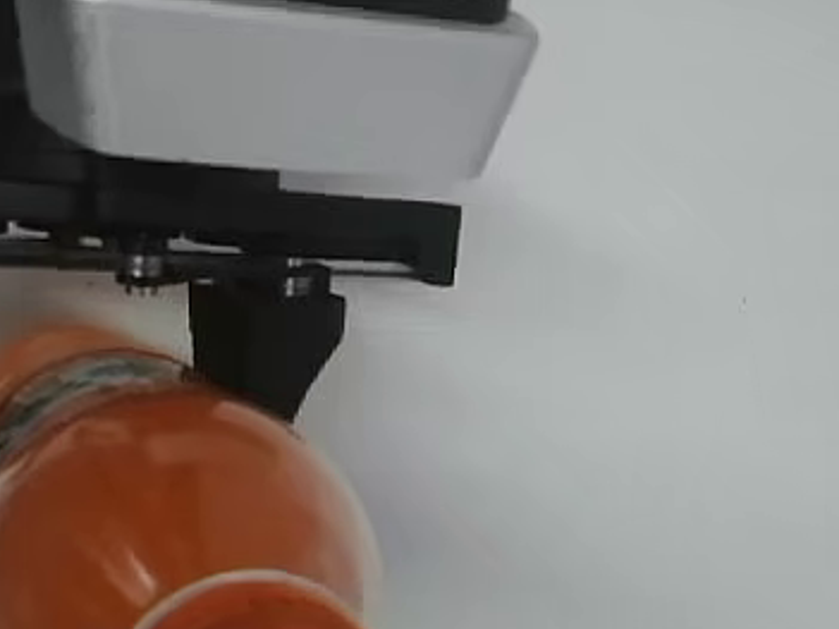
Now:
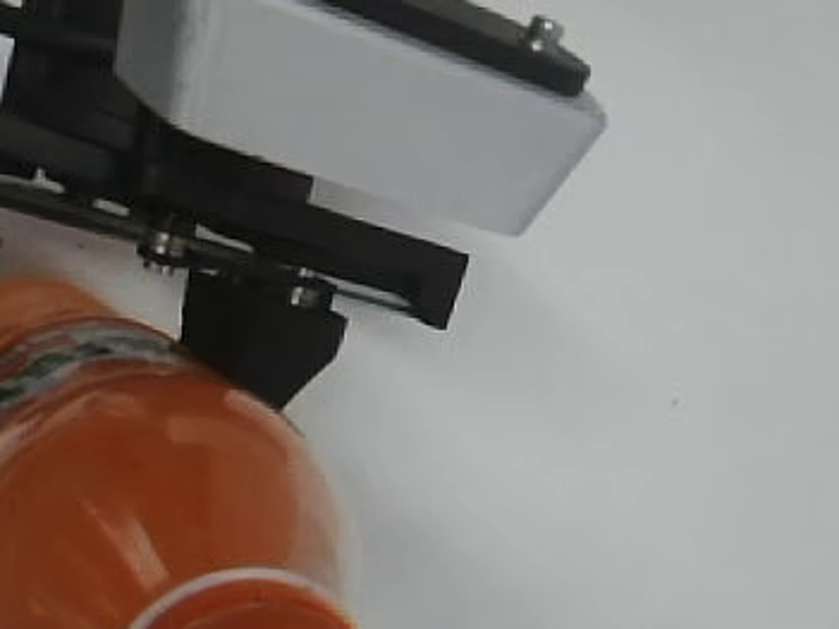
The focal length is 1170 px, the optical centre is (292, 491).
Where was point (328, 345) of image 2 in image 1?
[333, 328]
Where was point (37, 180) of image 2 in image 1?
[10, 232]
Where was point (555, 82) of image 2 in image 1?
[474, 12]
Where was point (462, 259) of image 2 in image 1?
[455, 211]
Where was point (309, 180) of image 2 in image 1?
[272, 172]
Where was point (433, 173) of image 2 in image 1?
[368, 134]
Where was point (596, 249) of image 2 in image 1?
[606, 167]
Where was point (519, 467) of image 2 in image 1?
[574, 404]
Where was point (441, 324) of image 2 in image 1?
[447, 281]
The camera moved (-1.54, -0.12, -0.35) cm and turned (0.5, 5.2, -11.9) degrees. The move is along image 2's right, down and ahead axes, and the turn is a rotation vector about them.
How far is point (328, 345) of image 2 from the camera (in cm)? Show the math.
Match in image 1: (333, 328)
Lens distortion: small
With the camera's turn undone = (333, 328) rotated by (-0.5, -5.2, 11.9) degrees = (259, 339)
Parallax in x = 259 - 328 = -69 px
Pixels from centre = 259 - 292 = -33 px
Depth = (focal length × move right - pixels from centre × move ahead) / parallax = (1170 × (-1.54) - (-33) × (-0.35)) / (-69) = (-1801.8 - 11.55) / (-69) = -1813.35 / (-69) = 26.3 cm
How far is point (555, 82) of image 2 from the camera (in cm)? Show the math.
Match in image 1: (474, 12)
Lens distortion: small
With the camera's turn undone = (474, 12) rotated by (-0.5, -5.2, 11.9) degrees = (459, 66)
Parallax in x = 459 - 555 = -96 px
Pixels from centre = 459 - 292 = 167 px
Depth = (focal length × move right - pixels from centre × move ahead) / parallax = (1170 × (-1.54) - 167 × (-0.35)) / (-96) = (-1801.8 - (-58.45)) / (-96) = -1743.35 / (-96) = 18.2 cm
